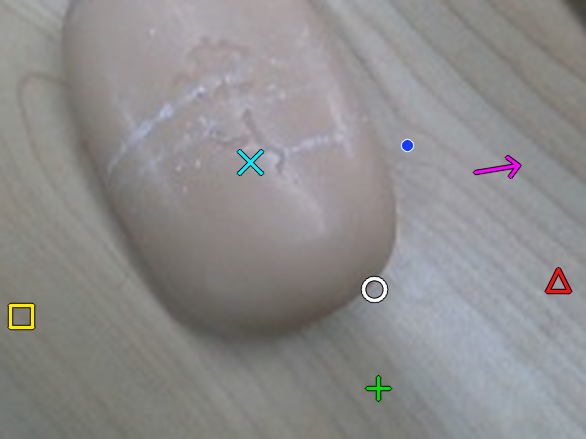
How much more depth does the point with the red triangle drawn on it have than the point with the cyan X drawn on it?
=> 2.8 centimeters
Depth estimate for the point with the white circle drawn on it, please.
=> 16.8 centimeters
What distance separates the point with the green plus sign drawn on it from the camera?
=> 16.4 centimeters
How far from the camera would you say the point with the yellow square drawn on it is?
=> 16.0 centimeters
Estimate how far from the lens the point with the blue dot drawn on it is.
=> 17.4 centimeters
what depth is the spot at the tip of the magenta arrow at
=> 17.6 centimeters
